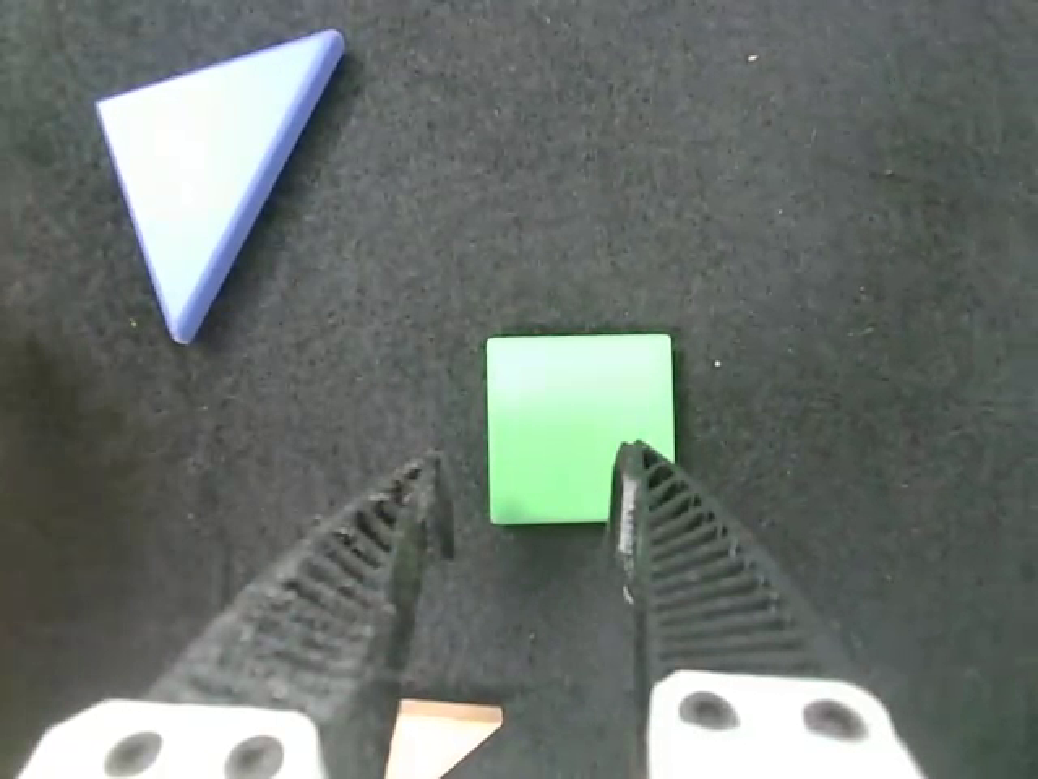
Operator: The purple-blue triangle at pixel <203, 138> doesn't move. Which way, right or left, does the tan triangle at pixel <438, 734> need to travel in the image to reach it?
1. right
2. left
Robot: 2
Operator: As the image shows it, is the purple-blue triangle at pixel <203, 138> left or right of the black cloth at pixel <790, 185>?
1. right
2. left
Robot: 2
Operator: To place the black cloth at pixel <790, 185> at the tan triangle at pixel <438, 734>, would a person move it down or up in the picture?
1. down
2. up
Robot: 1
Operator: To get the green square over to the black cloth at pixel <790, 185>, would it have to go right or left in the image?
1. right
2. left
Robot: 1
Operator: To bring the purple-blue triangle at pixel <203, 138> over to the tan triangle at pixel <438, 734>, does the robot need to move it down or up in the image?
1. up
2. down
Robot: 2
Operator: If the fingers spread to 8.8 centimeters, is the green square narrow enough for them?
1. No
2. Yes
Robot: 2
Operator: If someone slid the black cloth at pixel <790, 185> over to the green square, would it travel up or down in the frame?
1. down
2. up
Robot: 1
